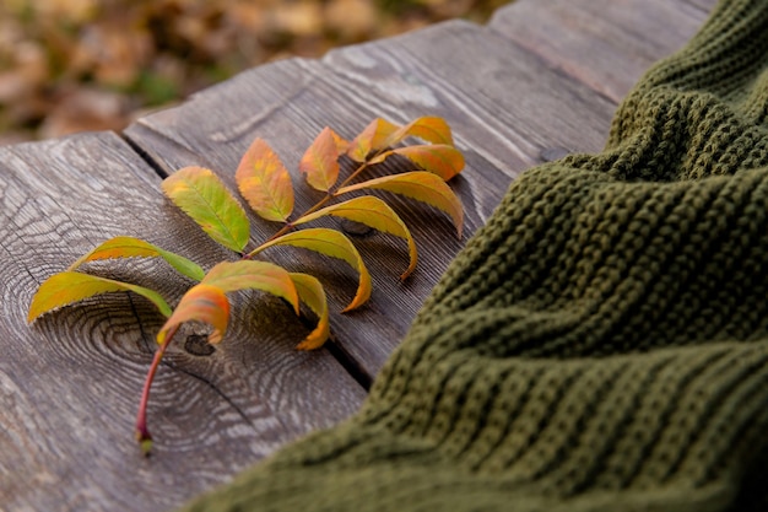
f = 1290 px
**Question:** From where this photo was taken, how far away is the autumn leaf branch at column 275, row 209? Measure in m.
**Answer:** 0.569 metres

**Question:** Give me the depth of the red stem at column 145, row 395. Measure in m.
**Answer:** 0.491 metres

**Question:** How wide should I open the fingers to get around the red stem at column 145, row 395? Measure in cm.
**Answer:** 0.3 centimetres

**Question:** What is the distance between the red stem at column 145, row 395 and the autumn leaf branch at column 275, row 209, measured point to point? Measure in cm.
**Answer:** 11.5 centimetres

